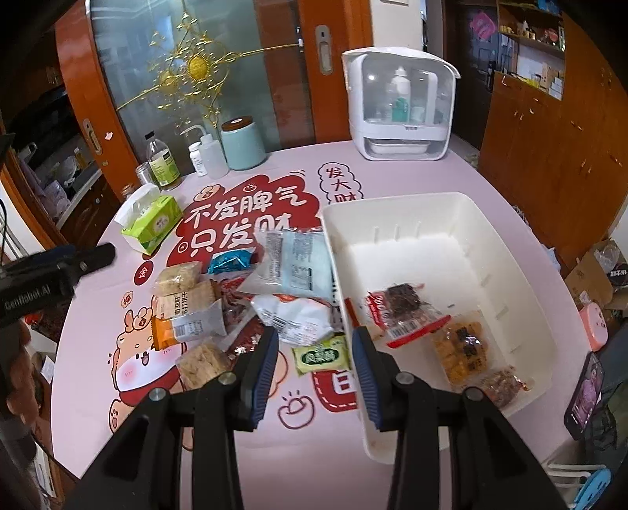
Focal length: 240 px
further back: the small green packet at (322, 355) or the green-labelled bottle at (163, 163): green-labelled bottle
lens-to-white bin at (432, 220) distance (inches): 14.1
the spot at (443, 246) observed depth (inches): 14.5
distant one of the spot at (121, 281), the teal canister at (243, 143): teal canister at (243, 143)
